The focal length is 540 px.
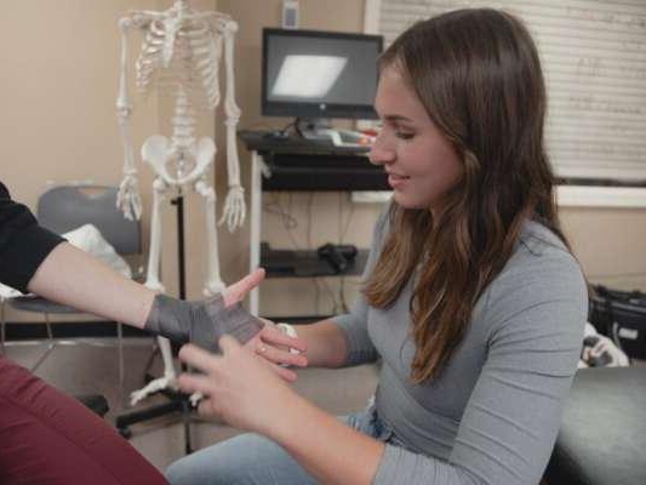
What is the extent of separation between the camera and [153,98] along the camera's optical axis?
2.62 m

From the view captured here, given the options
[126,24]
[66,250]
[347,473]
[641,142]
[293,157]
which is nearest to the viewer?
[347,473]

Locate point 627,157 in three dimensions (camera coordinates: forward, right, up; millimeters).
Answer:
(3393, 1900, 534)

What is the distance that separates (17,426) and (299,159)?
179 centimetres

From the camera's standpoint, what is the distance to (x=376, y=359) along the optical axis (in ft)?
3.88

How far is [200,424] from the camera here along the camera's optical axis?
216 cm

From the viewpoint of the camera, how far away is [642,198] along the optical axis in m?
3.34

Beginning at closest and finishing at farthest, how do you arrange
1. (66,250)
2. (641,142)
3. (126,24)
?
(66,250)
(126,24)
(641,142)

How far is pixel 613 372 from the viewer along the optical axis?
1.36m

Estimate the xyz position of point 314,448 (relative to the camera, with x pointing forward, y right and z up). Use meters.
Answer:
(0.66, -0.01, -0.25)

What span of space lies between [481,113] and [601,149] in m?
3.02

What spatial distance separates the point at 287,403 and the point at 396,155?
16.2 inches

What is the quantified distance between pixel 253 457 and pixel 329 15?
7.77ft

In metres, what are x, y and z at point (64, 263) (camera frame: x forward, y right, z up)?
(1.01, -0.49, -0.04)

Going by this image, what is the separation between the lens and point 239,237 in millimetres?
2947

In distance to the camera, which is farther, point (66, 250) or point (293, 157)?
point (293, 157)

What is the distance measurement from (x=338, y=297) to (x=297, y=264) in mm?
626

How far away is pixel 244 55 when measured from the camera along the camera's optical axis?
2.70 m

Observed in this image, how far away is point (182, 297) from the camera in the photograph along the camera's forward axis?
6.96 feet

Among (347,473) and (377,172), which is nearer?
(347,473)

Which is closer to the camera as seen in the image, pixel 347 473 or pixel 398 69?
pixel 347 473

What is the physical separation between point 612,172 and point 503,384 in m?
3.18

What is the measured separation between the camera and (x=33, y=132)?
260 centimetres
